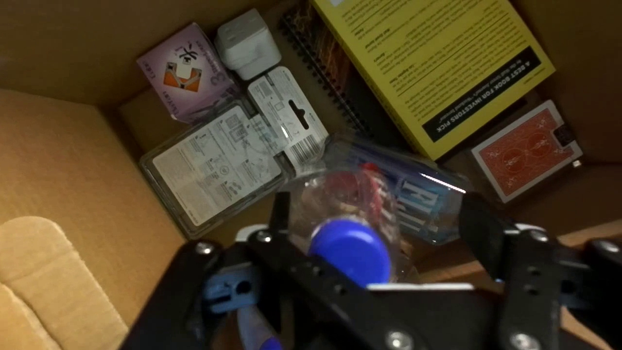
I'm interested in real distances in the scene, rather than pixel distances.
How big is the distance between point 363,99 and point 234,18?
14.8 cm

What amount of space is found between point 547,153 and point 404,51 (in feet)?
0.58

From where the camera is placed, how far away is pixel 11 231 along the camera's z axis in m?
0.17

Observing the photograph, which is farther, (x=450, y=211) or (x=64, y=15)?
(x=450, y=211)

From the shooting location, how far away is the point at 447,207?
0.29m

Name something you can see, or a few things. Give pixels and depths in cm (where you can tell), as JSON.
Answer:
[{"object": "clear bottle", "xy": [350, 248]}, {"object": "clear package", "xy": [219, 166]}, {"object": "yellow book", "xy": [433, 62], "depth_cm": 32.9}, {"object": "white adapter", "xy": [248, 43], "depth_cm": 31.3}, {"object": "purple carton", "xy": [186, 73], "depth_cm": 31.0}]

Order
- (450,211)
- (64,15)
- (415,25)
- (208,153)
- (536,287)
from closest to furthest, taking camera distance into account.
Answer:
(536,287)
(64,15)
(450,211)
(415,25)
(208,153)

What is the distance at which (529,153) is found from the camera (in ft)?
1.16

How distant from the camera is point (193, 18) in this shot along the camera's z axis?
0.31 m

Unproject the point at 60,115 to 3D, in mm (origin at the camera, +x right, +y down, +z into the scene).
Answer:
(-203, -48, 286)

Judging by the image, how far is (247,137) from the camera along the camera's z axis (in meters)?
0.35

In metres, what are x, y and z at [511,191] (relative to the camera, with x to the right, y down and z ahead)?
(0.199, 0.016, 0.357)

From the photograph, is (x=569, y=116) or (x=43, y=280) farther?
(x=569, y=116)

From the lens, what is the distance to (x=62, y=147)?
265 mm

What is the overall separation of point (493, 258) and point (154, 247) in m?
0.26

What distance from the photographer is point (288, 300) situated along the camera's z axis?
97 millimetres

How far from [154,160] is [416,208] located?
25.4 cm

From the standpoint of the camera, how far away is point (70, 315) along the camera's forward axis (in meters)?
0.18
